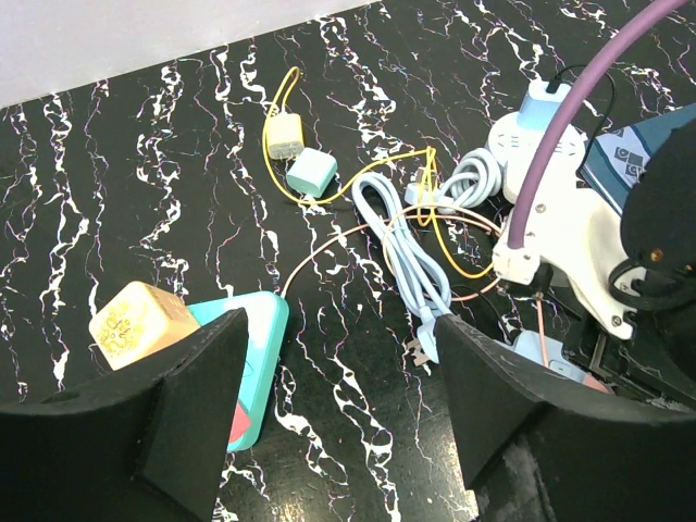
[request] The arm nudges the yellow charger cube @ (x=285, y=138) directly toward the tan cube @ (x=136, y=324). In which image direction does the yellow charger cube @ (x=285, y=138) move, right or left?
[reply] left
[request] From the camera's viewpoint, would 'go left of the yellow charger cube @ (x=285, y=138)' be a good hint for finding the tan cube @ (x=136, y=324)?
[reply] yes
